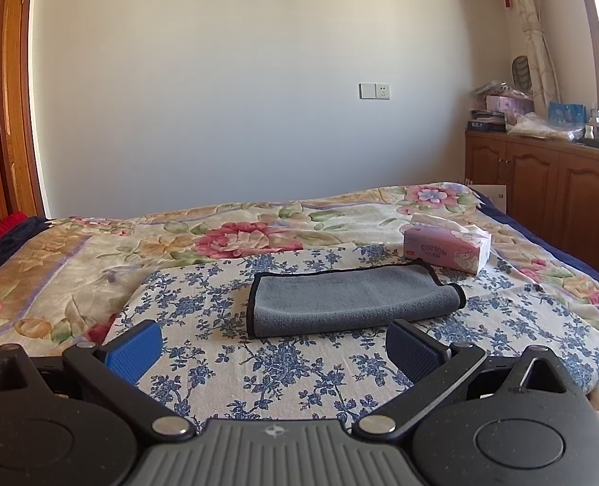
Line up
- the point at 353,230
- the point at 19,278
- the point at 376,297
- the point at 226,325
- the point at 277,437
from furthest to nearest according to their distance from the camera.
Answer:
the point at 353,230, the point at 19,278, the point at 376,297, the point at 226,325, the point at 277,437

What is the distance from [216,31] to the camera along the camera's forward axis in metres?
1.531

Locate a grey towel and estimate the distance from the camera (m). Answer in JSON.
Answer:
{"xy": [348, 299], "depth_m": 0.499}

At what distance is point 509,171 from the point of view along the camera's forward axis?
5.022 feet

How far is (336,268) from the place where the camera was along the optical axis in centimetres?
64.0

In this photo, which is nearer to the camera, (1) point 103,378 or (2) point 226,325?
(1) point 103,378

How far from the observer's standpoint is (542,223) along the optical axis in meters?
1.320

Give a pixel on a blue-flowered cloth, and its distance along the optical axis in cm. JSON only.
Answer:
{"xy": [198, 316], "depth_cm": 48.4}

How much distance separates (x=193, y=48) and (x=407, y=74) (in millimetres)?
1170

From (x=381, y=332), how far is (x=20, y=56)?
7.093 ft

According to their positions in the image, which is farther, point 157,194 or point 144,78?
point 157,194

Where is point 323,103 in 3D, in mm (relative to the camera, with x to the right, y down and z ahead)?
(132, -731, 1739)

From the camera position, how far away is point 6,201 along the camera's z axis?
75.0 centimetres

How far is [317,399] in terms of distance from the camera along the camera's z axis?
0.319 m

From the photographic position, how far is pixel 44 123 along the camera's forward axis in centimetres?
152.4

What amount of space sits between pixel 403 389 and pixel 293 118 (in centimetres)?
163.6

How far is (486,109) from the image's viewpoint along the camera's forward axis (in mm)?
1727

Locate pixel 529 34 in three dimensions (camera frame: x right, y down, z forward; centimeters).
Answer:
(126.9, -111.1, 132.7)

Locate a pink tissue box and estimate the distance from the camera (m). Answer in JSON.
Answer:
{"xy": [447, 248], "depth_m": 0.590}

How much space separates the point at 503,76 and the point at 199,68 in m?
1.838
